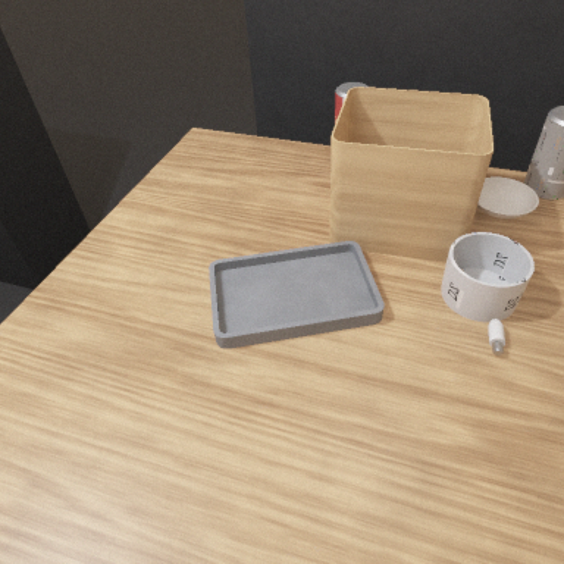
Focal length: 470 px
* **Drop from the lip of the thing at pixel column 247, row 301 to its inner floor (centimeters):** 1.4
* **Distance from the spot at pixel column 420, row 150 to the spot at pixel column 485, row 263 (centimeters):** 17.7
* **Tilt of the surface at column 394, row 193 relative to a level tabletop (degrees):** 90
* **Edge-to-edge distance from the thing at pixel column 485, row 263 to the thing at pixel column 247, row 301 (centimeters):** 8.0
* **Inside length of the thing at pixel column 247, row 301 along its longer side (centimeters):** 18.5
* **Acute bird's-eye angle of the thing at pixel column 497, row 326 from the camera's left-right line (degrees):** 76
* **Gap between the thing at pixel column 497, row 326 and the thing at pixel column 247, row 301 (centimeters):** 11.9
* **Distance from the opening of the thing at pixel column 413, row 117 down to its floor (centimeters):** 15.8
